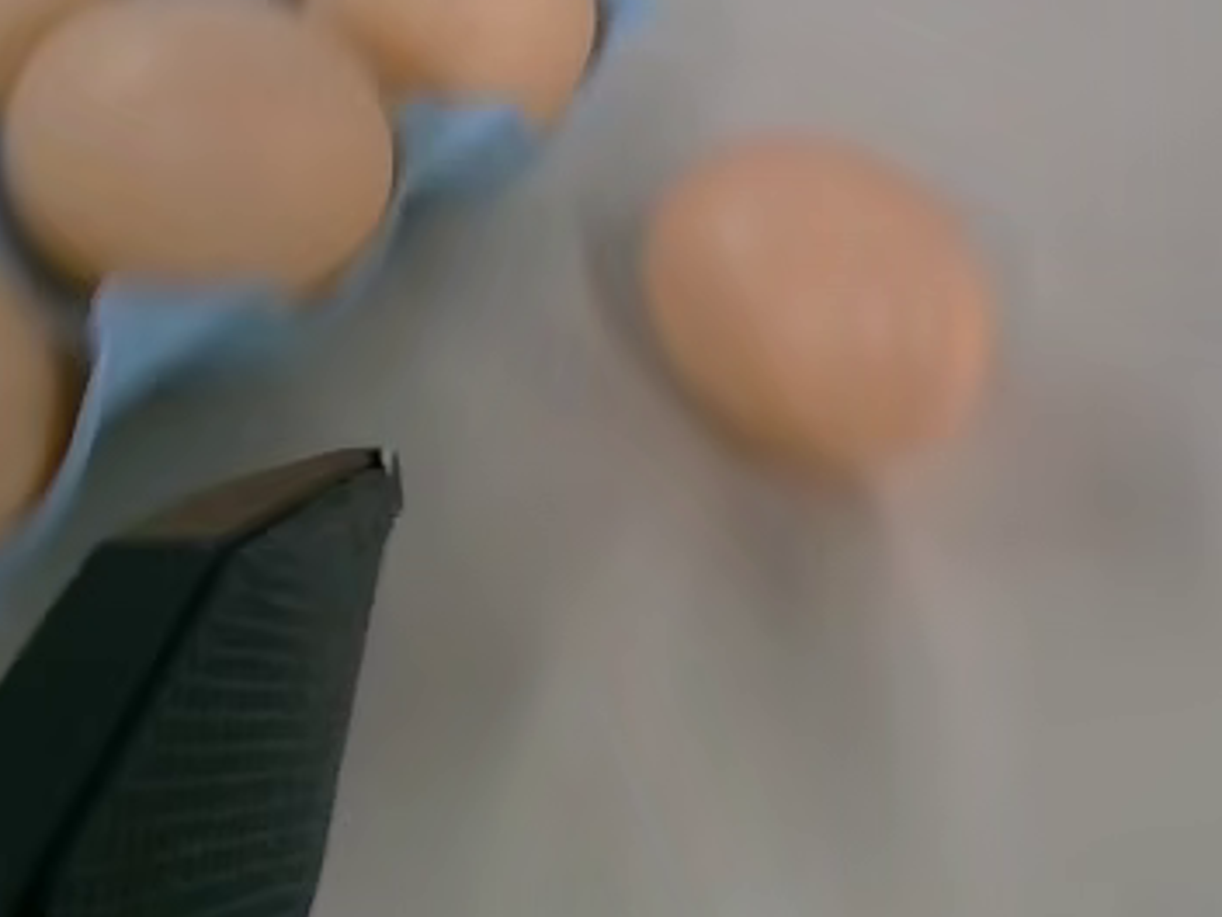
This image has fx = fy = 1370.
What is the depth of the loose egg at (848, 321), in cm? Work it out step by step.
Actual size ~ 4.8 cm
Opposite edges: (658, 207), (977, 398)
Size in pixels = sqrt((977 - 658)**2 + (398 - 207)**2) = 372 px
Distance from the camera = focal length * actual size / size in pixels = 1370 * 4.8 / 372 = 17.7 cm
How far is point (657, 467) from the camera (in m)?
0.18
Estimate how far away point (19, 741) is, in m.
0.06
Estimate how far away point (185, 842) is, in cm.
6.6
